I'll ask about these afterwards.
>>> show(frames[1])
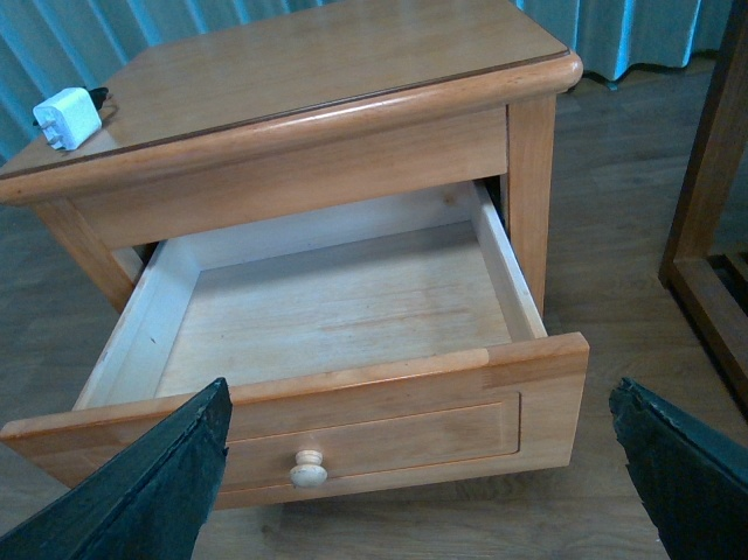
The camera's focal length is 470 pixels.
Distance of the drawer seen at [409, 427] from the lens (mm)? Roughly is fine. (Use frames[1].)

302 millimetres.

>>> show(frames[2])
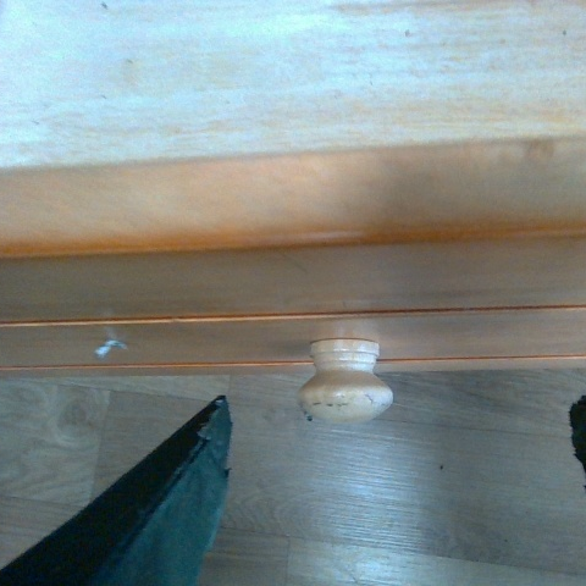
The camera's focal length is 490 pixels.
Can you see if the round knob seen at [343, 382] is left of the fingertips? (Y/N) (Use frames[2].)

Y.

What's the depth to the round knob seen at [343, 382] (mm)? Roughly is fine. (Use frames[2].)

119 millimetres.

